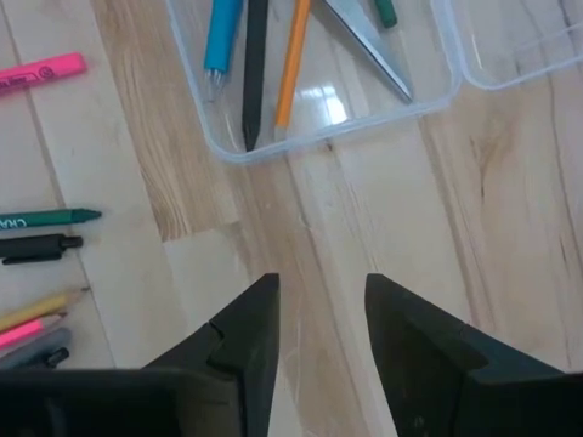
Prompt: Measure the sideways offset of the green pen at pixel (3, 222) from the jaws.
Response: 15.7 cm left

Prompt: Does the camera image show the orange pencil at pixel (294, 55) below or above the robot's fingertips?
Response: above

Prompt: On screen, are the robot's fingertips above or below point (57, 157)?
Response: below

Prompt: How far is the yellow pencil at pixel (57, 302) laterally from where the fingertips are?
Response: 13.3 cm left

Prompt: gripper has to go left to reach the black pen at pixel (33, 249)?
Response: yes

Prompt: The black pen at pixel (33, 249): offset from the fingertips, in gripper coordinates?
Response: 14.3 cm left, 2.9 cm down and 9.0 cm forward

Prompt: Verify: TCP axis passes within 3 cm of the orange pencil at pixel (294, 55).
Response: no

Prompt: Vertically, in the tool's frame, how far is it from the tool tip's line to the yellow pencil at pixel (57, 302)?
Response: 5.8 cm down

